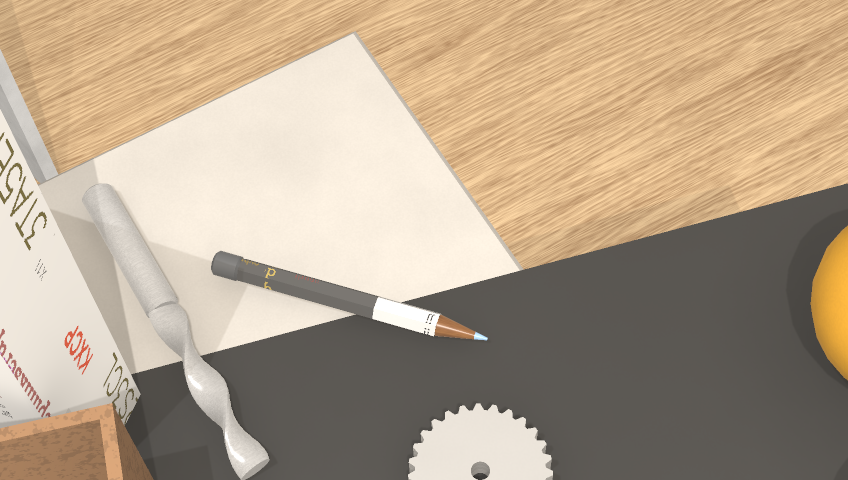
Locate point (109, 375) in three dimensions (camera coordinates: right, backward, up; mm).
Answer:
(-101, -480, -43)

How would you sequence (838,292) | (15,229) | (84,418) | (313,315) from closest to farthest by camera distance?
1. (15,229)
2. (84,418)
3. (838,292)
4. (313,315)

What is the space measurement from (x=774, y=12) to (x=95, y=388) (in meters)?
1.302

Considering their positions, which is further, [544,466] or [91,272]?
[91,272]

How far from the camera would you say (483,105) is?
5.230 ft

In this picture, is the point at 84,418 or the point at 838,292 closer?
the point at 84,418

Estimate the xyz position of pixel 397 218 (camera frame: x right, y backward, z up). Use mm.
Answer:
(-10, -545, 8)

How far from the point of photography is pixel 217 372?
51.1 cm

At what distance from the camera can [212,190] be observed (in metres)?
0.553

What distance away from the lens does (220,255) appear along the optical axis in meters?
0.529

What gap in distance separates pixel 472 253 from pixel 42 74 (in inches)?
46.87

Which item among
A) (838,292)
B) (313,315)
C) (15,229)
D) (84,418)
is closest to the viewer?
(15,229)

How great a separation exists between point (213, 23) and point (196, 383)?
1.198m

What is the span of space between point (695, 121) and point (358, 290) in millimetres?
1099

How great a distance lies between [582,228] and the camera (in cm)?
151.8

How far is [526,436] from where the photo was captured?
1.611ft

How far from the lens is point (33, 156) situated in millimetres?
1489

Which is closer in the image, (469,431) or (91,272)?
(469,431)

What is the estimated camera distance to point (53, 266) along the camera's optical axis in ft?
1.365

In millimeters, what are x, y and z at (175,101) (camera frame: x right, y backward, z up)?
(-267, -1608, 149)

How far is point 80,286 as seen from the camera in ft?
1.436

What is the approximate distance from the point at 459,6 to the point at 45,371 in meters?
1.271

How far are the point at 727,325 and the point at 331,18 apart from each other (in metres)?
1.187
